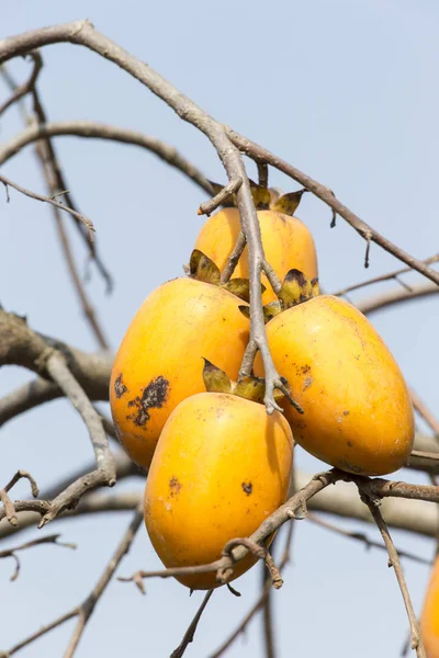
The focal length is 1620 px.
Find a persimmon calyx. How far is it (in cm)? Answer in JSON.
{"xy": [266, 199], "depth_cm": 82.4}
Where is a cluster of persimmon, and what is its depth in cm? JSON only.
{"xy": [228, 410], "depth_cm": 64.5}
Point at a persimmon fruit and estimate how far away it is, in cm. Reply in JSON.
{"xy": [171, 356], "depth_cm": 68.6}
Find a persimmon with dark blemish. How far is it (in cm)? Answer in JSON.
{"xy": [340, 385], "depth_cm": 66.6}
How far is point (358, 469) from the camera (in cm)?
67.7
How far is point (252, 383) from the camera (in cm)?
67.1
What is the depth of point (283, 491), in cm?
64.5
